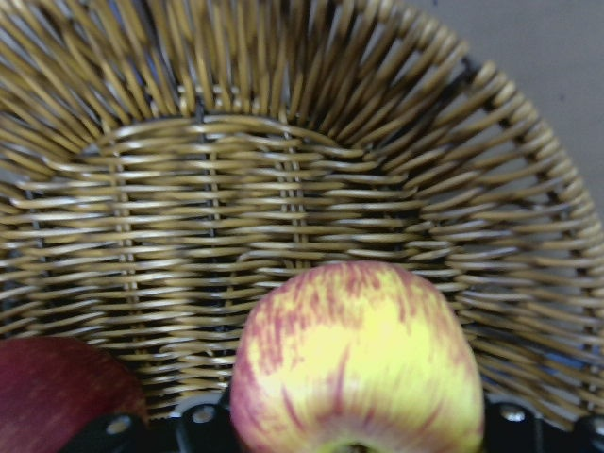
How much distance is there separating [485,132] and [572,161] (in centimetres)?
5.1

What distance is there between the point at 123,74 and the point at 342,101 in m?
0.081

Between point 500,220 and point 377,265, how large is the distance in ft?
0.223

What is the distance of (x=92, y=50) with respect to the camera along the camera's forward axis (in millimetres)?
151

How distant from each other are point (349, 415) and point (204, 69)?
0.127 metres

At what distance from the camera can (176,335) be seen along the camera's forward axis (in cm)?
18.5

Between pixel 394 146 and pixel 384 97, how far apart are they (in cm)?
2.0

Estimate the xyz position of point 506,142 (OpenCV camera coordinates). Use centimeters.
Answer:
(7.2, -3.0, 15.6)

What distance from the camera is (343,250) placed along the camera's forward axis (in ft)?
0.592

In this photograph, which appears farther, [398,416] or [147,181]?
[147,181]

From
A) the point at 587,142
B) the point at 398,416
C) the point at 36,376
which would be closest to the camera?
the point at 398,416

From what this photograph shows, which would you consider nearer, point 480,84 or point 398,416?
point 398,416

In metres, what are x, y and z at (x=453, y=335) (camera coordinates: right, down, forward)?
(0.037, 0.028, 0.111)

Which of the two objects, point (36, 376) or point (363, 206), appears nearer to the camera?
point (36, 376)

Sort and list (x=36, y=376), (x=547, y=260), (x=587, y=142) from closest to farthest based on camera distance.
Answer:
(x=36, y=376)
(x=547, y=260)
(x=587, y=142)

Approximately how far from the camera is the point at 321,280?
0.116m

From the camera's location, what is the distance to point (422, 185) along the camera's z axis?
17.7cm

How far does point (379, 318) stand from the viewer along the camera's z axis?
10.6cm

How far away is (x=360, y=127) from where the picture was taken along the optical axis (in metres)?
0.173

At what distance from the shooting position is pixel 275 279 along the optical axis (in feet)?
0.603

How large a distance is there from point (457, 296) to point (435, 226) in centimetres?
3.0

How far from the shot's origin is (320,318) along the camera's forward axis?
10.7 cm

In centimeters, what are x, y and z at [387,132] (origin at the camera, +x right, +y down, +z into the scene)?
(3.1, -3.6, 16.8)
